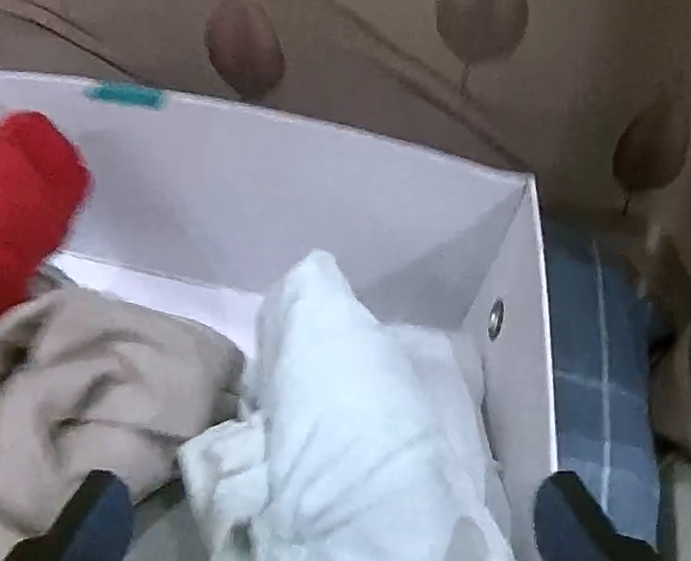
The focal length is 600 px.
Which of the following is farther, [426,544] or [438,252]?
[438,252]

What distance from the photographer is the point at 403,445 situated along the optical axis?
16.6 centimetres

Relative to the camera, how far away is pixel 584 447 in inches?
11.63

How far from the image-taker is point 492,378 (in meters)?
0.245

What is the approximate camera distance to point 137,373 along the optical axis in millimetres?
165

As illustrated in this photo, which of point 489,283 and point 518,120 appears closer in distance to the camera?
point 489,283

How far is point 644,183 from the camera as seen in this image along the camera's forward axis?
15.86 inches

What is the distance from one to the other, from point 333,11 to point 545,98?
15.0 cm

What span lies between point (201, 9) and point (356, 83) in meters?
0.121

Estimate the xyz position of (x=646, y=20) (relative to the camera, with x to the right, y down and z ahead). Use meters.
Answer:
(0.183, -0.160, 0.309)

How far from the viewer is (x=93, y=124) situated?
0.270 m

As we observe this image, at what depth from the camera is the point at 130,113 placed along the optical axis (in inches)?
10.49

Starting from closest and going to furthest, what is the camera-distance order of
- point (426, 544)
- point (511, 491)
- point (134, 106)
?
point (426, 544)
point (511, 491)
point (134, 106)

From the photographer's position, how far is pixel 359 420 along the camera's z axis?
16.8cm

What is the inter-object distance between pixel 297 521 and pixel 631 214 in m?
0.374

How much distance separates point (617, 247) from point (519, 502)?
0.306 meters

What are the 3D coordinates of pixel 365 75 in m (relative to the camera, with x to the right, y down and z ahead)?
(0.014, -0.141, 0.395)
